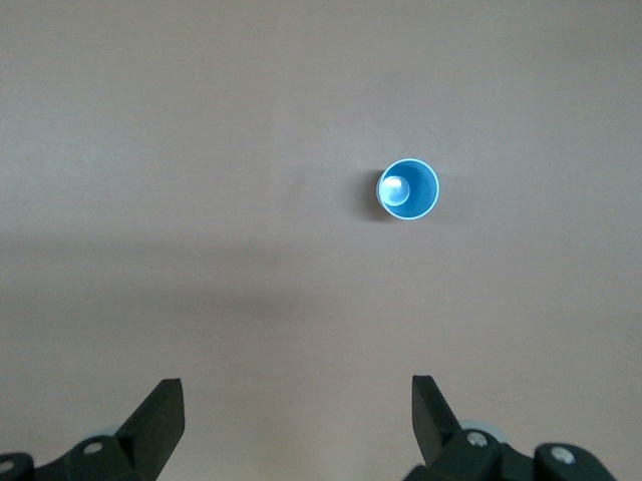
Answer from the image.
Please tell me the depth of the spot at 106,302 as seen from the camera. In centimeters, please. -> 63.6 cm
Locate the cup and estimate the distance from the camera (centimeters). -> 409,188, 59.9 cm
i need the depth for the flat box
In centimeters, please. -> No flat box in this image
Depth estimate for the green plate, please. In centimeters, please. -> Not in view
